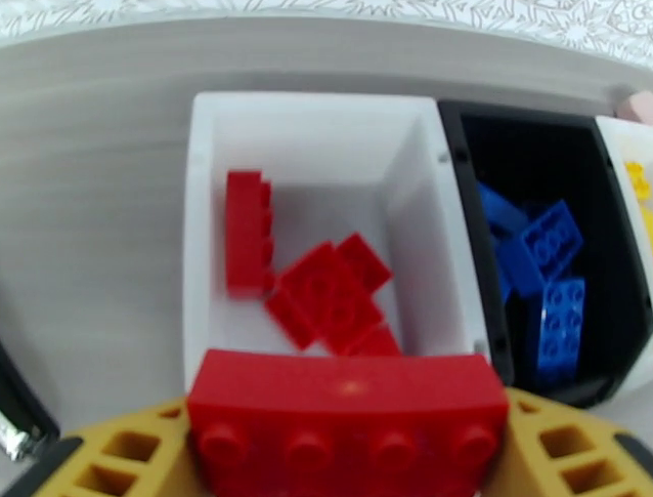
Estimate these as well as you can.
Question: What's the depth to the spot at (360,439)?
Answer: 7.2 centimeters

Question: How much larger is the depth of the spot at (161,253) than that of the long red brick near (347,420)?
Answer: 16.3 centimeters

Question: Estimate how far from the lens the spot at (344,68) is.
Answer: 29.9 centimeters

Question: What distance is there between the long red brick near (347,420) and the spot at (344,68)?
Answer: 28.1 centimeters

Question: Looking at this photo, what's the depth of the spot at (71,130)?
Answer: 24.7 centimeters

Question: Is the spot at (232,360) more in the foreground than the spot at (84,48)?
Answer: yes

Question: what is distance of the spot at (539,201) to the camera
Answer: 26.5 centimeters

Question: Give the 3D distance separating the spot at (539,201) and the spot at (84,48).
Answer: 36.4 centimeters

